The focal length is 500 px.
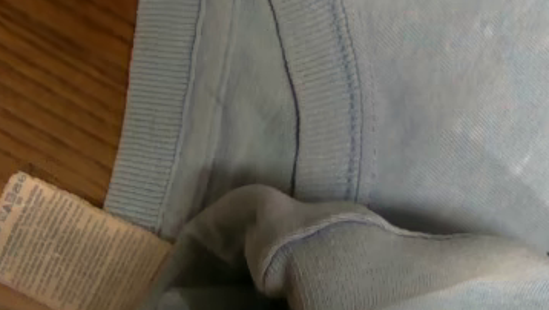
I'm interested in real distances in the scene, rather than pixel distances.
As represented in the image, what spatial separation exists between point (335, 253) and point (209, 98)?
0.173 feet

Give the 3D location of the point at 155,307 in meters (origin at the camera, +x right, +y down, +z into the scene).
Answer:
(-0.030, 0.039, 0.129)

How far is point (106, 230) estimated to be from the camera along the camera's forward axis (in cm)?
12.9

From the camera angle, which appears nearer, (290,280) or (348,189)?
(290,280)

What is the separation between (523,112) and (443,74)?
2.7cm

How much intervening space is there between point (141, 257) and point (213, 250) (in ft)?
0.063

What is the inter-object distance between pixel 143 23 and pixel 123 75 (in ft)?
0.046

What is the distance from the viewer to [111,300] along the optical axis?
0.431ft

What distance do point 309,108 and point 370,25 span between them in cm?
2.8

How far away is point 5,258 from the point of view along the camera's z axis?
0.128 metres

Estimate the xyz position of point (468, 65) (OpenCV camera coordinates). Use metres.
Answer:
(0.054, -0.025, 0.135)

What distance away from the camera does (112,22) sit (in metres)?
0.125

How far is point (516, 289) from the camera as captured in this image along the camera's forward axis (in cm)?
12.9

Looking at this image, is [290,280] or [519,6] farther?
[519,6]

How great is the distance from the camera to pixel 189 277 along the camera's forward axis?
0.128 meters

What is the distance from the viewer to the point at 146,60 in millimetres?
126

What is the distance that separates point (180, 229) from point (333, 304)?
56 mm

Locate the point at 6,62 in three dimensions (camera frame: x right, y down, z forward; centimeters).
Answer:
(-6.4, -2.3, 12.3)

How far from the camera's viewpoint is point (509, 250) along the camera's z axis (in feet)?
0.439

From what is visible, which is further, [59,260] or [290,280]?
[59,260]

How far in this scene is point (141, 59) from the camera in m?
0.126
